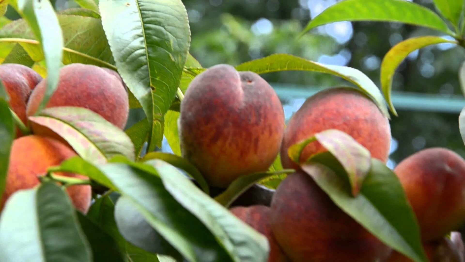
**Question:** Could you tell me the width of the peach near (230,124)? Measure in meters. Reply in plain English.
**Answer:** In reality, the peach near (230,124) is 0.063 m wide.

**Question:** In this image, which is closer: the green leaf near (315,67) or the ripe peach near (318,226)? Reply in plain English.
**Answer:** The nearer to the camera, of the green leaf near (315,67) and the ripe peach near (318,226), is the ripe peach.

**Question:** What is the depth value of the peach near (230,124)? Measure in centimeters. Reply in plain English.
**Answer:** The peach near (230,124) has a depth from the camera of 51.0 cm.

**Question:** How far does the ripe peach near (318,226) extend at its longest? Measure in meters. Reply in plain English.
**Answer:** The actual length of the ripe peach near (318,226) is close to 0.065 m.

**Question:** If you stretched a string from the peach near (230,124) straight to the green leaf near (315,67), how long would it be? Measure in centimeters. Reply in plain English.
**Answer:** The Euclidean distance from the peach near (230,124) to the green leaf near (315,67) measures 8.5 cm.

